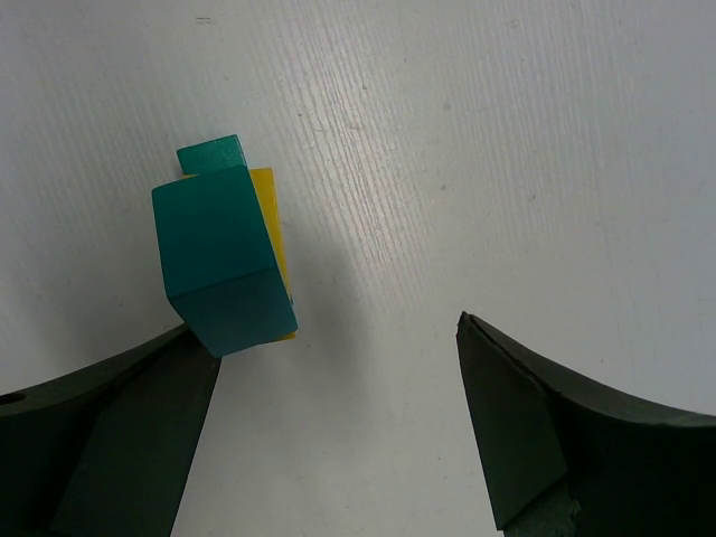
Operator: Is the wood block tower at (225, 263) less than 230 millimeters from the camera?
Robot: yes
Operator: quick q: the point at (311, 189) farther from cam than the point at (507, 366)?
Robot: yes
Operator: Identify whichever of the point at (212, 83) and the point at (605, 44) lies farther from the camera. Use a full sentence.
Robot: Of the point at (212, 83) and the point at (605, 44), the more remote from the camera is the point at (605, 44).
Operator: Is the distance from the camera to the point at (689, 346) smaller than the distance from the camera to the point at (601, 134)?
Robot: no
Operator: Distance from camera to the point at (379, 37): does it exceed 100 millimeters?
Robot: yes
